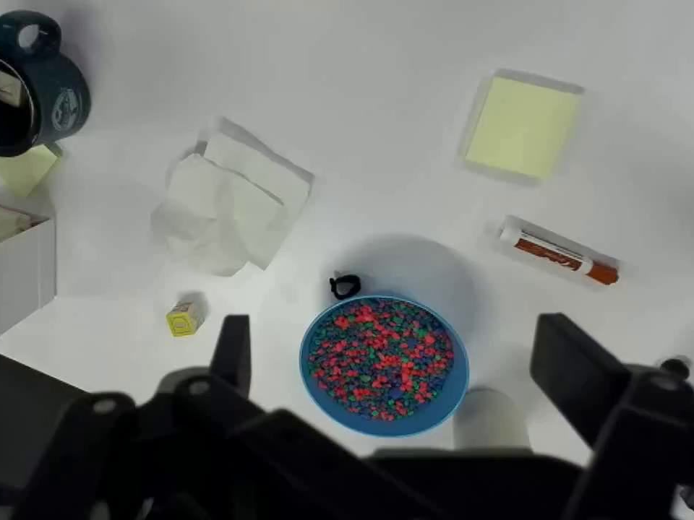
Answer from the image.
**The white napkin at [231, 204] — how wide is it in reality?**
approximately 15.1 cm

**Find the depth of the counter at [363, 86].**
approximately 51.2 cm

**Could you estimate how far the white napkin at [231, 204] is from the camera?**
approximately 59.2 cm

